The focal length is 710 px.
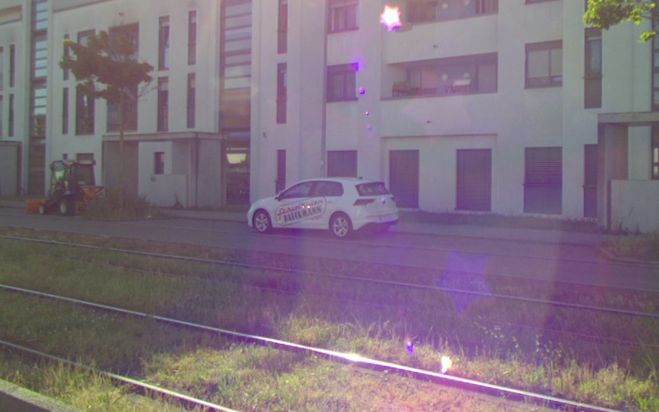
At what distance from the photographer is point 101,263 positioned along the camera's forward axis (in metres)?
11.0

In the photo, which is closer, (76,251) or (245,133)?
(76,251)

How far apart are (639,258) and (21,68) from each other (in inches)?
1478

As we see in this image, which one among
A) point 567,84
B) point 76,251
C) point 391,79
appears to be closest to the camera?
point 76,251

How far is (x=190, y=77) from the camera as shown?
1277 inches

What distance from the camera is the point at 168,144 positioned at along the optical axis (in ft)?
110

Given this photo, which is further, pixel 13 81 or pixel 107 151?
pixel 13 81

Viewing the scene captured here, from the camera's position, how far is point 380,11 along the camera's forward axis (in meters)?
27.6

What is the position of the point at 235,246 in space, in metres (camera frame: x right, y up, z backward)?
(-1.90, -0.78, -14.78)

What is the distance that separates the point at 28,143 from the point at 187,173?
1275 cm

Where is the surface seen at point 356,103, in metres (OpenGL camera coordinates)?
(1.12, 4.00, -28.40)

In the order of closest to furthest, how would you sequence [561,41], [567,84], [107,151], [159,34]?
1. [567,84]
2. [561,41]
3. [107,151]
4. [159,34]

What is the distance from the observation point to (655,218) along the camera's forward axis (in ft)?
54.4

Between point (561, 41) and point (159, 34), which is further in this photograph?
point (159, 34)

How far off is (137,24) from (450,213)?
19.4 metres

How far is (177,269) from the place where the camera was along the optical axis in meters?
10.7

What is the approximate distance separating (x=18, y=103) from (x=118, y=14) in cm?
1015

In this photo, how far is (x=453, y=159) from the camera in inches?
1026

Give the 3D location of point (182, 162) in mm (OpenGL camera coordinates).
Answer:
(-6859, 2011, -33879)

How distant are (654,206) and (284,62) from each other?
54.3ft

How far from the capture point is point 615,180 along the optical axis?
17141 mm

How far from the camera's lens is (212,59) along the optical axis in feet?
103

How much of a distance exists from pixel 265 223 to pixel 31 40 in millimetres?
28556
